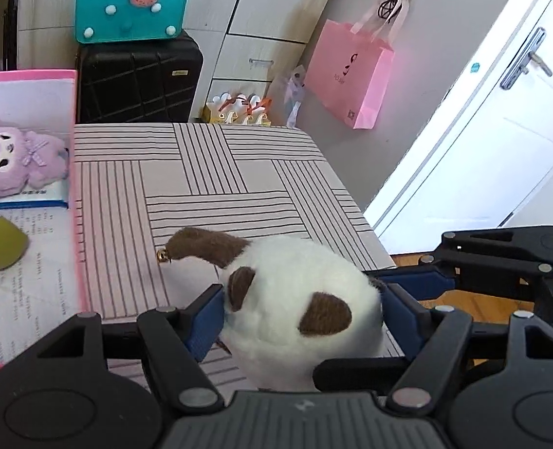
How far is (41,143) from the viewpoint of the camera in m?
0.306

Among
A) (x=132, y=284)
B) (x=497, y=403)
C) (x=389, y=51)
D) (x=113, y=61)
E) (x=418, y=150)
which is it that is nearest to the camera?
(x=497, y=403)

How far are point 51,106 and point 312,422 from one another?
0.384 meters

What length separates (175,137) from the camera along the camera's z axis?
0.459m

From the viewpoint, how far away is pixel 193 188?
1.356 feet

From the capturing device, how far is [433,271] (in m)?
0.166

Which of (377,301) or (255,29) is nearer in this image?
(377,301)

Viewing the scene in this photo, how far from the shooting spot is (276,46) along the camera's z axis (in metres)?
1.239

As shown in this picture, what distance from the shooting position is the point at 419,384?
6.2cm

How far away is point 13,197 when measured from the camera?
289 millimetres

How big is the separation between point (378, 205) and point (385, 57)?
1.501 feet

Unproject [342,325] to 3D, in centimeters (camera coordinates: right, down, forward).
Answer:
(2.5, 4.0, 13.8)

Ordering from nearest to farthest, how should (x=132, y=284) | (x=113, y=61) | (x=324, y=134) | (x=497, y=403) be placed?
1. (x=497, y=403)
2. (x=132, y=284)
3. (x=113, y=61)
4. (x=324, y=134)

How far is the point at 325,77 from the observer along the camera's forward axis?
1.099 m

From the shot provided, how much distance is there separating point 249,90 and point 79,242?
1.187m

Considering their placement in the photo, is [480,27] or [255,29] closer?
[480,27]

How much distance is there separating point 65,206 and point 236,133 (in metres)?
0.268

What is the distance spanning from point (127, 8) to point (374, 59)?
26.45 inches

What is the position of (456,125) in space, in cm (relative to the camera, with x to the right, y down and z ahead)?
(50.1, -27.5, 90.0)

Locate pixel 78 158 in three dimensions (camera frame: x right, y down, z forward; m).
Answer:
(-0.233, -0.074, 0.375)

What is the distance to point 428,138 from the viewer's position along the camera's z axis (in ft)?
3.026

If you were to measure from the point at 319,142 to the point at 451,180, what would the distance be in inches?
19.27

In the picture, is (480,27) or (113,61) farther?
(113,61)
